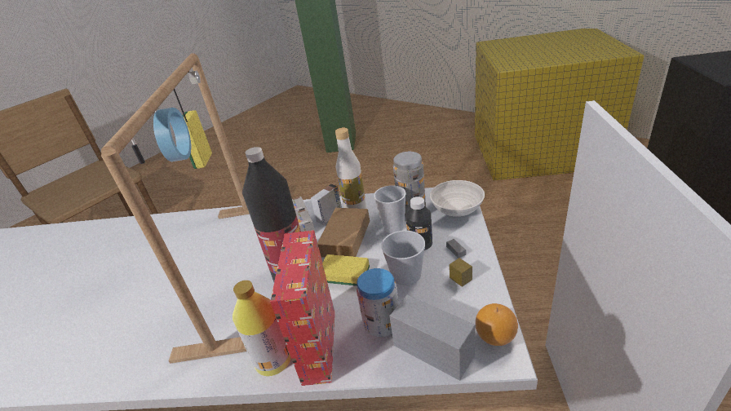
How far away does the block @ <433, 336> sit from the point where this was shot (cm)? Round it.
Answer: Somewhere near 68 cm.
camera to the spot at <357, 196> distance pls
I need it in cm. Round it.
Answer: 108 cm, roughly.
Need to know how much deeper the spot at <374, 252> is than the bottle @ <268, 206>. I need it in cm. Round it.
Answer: Looks like 18 cm.
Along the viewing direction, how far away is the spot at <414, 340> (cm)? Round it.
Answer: The spot at <414, 340> sits about 72 cm away.
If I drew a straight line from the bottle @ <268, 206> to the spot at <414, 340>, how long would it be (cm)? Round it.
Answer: roughly 36 cm
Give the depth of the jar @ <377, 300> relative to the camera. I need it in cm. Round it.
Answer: 73 cm or so.
